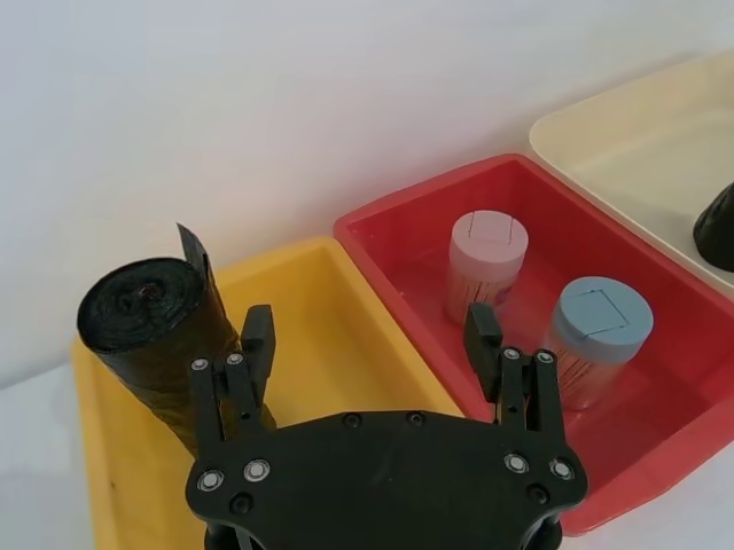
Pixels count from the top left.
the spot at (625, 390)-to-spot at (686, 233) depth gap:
0.102 m.
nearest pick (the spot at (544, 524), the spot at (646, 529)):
The spot at (544, 524).
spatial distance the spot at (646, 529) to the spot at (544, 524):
0.198 m.
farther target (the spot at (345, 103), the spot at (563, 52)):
The spot at (563, 52).
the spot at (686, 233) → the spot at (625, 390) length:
0.190 m.
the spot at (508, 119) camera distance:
0.404 m.
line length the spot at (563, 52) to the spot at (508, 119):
0.070 m.
